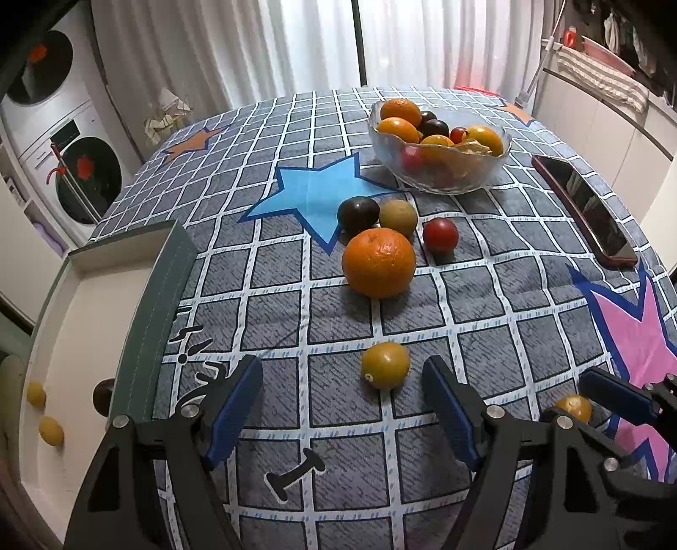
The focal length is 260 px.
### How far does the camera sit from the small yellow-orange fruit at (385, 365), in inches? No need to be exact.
That's 4 in.

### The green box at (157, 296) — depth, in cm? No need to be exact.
13 cm, roughly.

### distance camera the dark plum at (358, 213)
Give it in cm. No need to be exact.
That's 16 cm.

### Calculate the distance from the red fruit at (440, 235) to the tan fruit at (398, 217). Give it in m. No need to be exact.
The distance is about 0.03 m.

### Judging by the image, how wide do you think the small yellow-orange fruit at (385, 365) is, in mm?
The small yellow-orange fruit at (385, 365): about 22 mm.

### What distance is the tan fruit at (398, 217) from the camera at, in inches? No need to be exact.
6 in.

